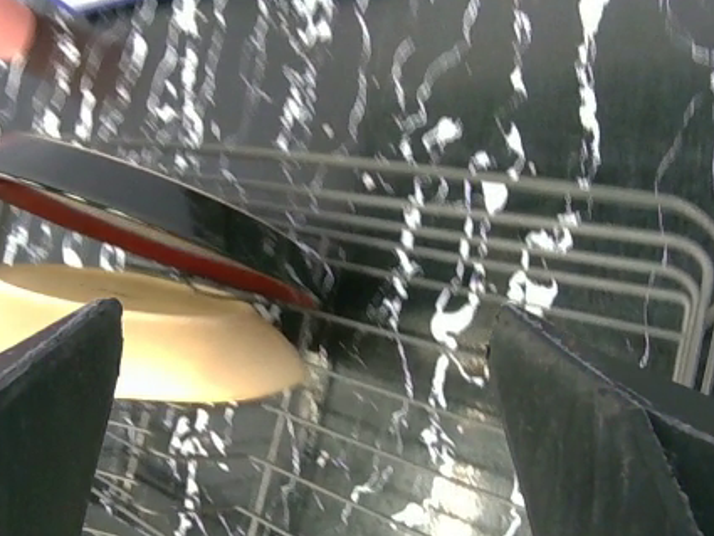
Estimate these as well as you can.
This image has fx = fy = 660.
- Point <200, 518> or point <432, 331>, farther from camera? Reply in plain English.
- It would be point <200, 518>.
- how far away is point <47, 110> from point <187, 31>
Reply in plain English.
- ~18.6 centimetres
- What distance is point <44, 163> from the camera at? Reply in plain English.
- 25.2 centimetres or so.
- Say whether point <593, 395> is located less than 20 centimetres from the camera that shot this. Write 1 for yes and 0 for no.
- 1
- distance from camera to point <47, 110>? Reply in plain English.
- I'd say 59.8 centimetres.
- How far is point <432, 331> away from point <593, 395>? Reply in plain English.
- Roughly 26.7 centimetres.
